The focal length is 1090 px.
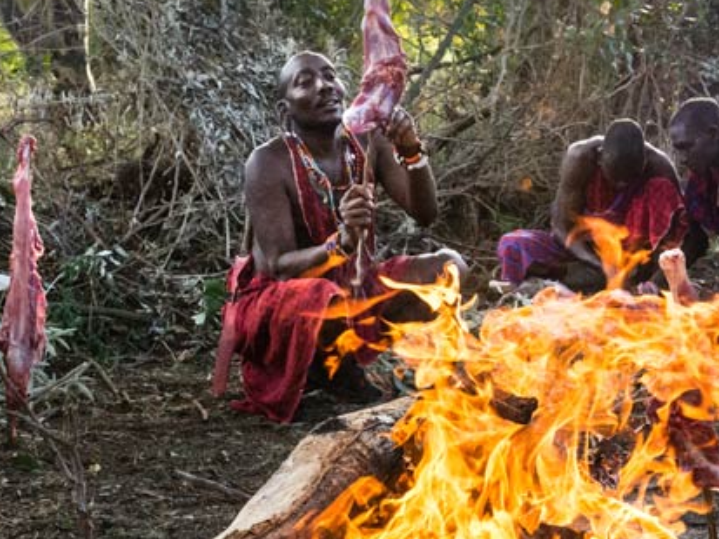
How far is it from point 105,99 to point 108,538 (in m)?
4.34

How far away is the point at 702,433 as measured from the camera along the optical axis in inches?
109

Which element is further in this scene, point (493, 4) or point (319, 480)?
point (493, 4)

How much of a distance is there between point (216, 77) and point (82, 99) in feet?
2.92

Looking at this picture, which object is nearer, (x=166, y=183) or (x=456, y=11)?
(x=166, y=183)

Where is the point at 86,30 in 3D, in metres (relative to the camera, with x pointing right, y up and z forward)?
(-2.05, 1.80, 8.03)

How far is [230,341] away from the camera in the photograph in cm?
490

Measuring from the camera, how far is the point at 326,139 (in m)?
5.01

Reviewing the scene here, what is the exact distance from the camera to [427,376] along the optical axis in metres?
2.53

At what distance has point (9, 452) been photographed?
4.33 metres

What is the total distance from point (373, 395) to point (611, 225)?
195cm

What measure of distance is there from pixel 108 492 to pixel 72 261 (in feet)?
8.69

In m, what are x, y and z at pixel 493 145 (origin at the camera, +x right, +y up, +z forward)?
(0.97, 0.90, 7.94)

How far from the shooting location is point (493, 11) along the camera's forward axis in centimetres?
926

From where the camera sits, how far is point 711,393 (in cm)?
265

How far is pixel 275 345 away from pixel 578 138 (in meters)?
4.42

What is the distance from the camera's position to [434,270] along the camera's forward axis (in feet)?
16.2

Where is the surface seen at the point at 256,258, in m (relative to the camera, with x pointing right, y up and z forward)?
(-0.48, 0.05, 5.01)

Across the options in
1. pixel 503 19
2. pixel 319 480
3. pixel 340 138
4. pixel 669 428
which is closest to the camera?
pixel 319 480

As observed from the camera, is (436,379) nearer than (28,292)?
Yes

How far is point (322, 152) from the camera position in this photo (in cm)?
502

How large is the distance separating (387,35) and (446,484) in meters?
1.88

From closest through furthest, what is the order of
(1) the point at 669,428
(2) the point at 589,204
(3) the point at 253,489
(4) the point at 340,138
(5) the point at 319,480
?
(5) the point at 319,480 < (1) the point at 669,428 < (3) the point at 253,489 < (4) the point at 340,138 < (2) the point at 589,204
